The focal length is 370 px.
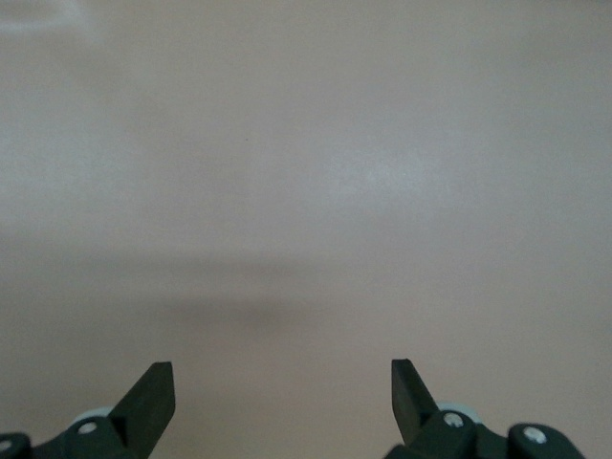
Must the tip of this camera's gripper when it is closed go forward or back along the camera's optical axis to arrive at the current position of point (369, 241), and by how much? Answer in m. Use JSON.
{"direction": "forward", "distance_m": 0.445}

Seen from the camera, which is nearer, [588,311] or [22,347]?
[588,311]

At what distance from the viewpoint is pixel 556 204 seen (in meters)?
0.59

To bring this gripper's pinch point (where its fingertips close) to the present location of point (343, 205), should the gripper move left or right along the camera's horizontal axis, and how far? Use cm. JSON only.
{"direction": "right", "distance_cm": 6.9}

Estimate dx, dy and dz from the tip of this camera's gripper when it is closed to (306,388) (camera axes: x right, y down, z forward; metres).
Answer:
(0.008, 0.206, 0.458)

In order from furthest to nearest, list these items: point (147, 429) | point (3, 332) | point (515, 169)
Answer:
point (3, 332), point (515, 169), point (147, 429)

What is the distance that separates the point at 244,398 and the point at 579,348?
562 mm

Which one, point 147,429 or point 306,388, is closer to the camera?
point 147,429

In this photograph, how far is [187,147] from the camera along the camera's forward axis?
61.3 centimetres

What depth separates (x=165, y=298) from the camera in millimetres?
624

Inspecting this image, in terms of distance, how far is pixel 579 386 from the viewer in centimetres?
60.5

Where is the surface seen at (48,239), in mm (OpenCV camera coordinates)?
(-445, 15, 628)

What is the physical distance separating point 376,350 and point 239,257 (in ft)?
0.91

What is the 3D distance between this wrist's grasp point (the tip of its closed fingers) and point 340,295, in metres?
0.46

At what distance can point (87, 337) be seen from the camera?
0.63m

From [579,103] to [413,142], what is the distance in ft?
0.88

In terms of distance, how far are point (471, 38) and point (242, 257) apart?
513 mm

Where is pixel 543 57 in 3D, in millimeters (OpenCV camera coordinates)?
(374, -275, 582)

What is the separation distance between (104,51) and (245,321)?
0.51 meters

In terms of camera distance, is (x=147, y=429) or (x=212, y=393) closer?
(x=147, y=429)

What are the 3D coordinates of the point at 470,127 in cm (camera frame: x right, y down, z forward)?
(26.2, -16.6, 59.2)

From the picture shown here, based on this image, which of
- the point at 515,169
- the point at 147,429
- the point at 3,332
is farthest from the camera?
the point at 3,332

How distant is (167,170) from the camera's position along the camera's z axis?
61.6 centimetres

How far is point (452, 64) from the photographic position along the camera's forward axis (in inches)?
23.18

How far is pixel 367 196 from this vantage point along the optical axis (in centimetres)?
60.6

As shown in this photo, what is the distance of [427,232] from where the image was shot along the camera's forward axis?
23.78 inches

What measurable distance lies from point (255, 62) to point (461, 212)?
1.362 feet
